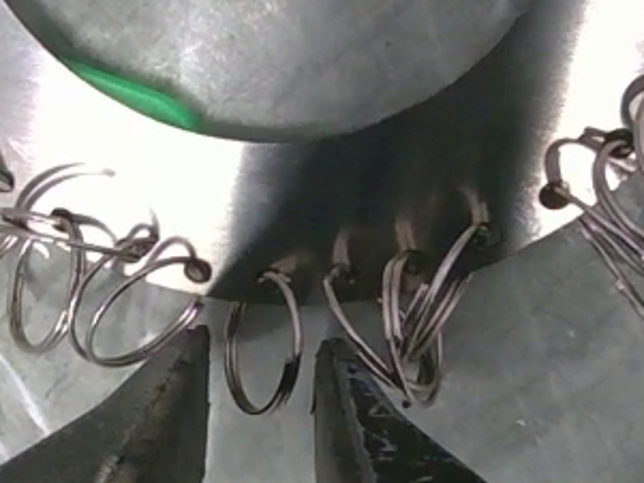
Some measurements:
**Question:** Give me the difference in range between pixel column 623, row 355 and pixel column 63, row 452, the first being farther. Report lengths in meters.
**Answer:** 0.052

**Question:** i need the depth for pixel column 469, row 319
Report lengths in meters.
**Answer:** 0.147

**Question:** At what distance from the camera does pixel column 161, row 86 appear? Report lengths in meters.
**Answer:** 0.140

